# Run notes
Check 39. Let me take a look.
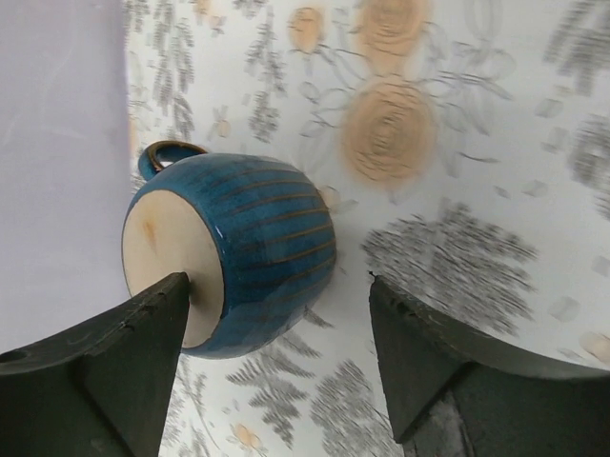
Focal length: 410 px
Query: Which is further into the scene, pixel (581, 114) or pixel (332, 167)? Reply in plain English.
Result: Pixel (332, 167), by depth.
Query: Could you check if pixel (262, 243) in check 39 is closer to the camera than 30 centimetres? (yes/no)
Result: Yes.
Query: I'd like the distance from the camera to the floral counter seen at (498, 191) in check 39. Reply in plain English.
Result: The camera is 14.1 centimetres from the floral counter seen at (498, 191) in check 39.
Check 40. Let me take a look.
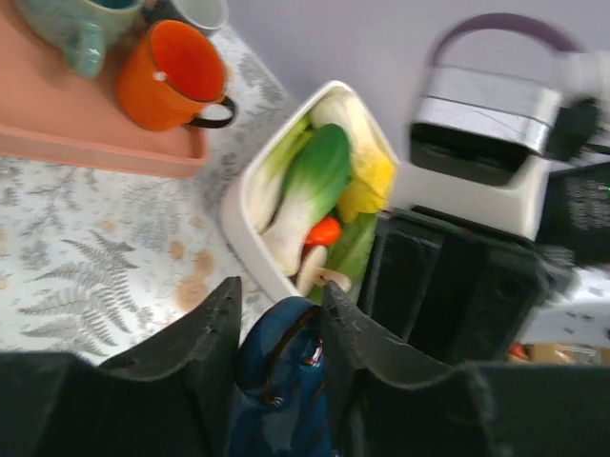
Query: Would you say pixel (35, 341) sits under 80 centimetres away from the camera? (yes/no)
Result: Yes.
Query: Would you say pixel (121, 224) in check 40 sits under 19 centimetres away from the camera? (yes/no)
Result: No.
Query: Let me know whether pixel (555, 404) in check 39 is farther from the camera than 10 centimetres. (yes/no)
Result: No.
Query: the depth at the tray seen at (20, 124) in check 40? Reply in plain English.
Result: Around 35.3 centimetres.
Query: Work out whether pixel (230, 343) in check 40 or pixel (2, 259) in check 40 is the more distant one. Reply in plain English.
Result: It would be pixel (2, 259) in check 40.
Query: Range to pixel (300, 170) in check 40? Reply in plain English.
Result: Its depth is about 56.1 centimetres.
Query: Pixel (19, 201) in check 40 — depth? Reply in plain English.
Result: It's 35.4 centimetres away.
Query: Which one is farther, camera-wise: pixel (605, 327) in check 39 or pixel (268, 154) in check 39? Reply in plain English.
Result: Pixel (268, 154) in check 39 lies farther out.
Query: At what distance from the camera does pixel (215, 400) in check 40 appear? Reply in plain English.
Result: It's about 8.2 centimetres away.
